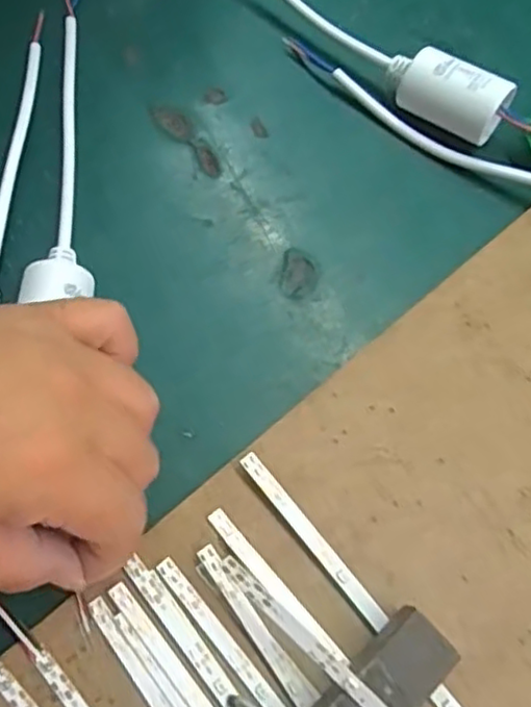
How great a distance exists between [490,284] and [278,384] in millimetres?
97

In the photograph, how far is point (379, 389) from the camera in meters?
0.28

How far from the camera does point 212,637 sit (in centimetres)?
24.1

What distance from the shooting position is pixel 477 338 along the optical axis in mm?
286

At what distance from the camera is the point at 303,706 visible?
234 millimetres

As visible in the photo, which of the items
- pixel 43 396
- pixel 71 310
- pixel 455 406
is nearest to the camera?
pixel 43 396

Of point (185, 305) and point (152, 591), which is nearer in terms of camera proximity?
point (152, 591)

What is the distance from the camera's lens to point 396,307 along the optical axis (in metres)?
0.29

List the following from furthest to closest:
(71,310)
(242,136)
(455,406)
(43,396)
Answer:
(242,136) → (455,406) → (71,310) → (43,396)

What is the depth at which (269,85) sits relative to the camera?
0.33 m

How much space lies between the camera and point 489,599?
25.5 cm

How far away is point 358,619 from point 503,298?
13.7 centimetres

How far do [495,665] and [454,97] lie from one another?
0.22 meters

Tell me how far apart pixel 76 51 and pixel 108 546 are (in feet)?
0.76

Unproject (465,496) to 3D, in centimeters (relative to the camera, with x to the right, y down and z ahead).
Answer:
(7.2, 5.1, 26.6)

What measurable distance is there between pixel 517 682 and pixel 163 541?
0.411 ft

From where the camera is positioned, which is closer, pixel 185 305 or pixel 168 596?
pixel 168 596

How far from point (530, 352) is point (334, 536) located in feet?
0.35

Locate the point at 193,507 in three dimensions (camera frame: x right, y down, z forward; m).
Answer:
(-0.027, 0.055, 0.255)

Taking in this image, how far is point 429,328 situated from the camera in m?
0.29

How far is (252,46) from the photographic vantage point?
13.04 inches

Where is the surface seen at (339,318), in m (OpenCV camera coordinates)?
(0.029, -0.015, 0.288)

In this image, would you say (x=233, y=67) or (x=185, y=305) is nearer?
(x=185, y=305)
